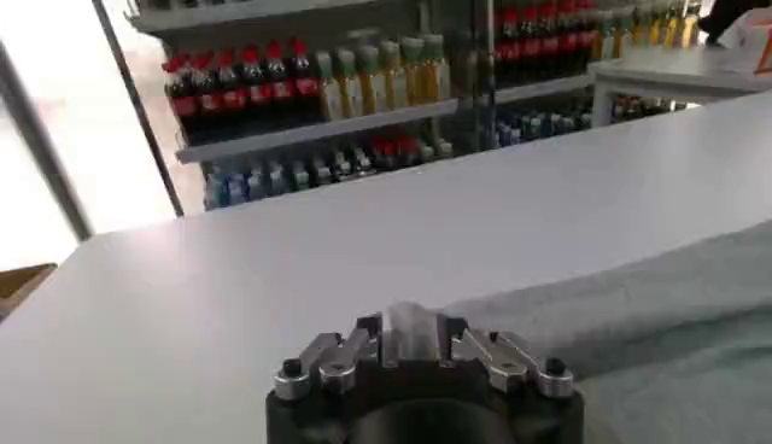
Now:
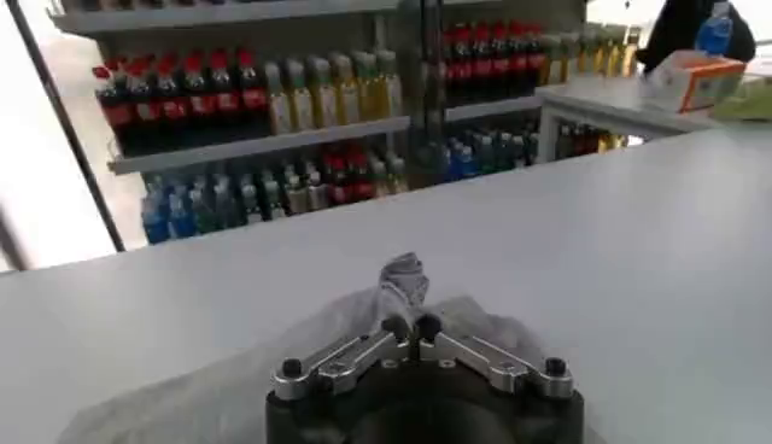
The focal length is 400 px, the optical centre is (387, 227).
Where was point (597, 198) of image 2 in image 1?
[671, 151]
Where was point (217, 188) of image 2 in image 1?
[273, 175]
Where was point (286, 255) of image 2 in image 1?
[363, 207]
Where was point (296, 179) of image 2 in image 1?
[346, 165]
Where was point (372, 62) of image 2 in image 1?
[420, 46]
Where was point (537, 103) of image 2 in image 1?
[589, 80]
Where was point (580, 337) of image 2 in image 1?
[671, 263]
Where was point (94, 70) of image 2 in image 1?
[163, 66]
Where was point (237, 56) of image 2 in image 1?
[290, 47]
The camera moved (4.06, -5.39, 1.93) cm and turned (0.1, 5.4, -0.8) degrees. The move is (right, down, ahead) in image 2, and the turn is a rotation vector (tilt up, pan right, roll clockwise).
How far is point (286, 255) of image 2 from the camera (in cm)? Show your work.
Match in image 1: (363, 207)
Lens distortion: small
Corrected for the turn = (363, 207) rotated by (-0.1, -5.4, 0.8) degrees = (325, 207)
Parallax in y = 207 - 255 = -48 px
Pixels from centre = 207 - 227 = -20 px
Depth = (focal length · move down - pixels from centre · move ahead) / parallax = (400 · (-5.39) - (-20) · 1.93) / (-48) = (-2156 - (-38.6)) / (-48) = -2117.4 / (-48) = 44.1 cm
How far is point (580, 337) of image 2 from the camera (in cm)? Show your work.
Match in image 1: (671, 263)
Lens distortion: small
Corrected for the turn = (671, 263) rotated by (-0.1, -5.4, 0.8) degrees = (617, 265)
Parallax in y = 265 - 337 = -72 px
Pixels from centre = 265 - 227 = 38 px
Depth = (focal length · move down - pixels from centre · move ahead) / parallax = (400 · (-5.39) - 38 · 1.93) / (-72) = (-2156 - 73.34) / (-72) = -2229.34 / (-72) = 31.0 cm
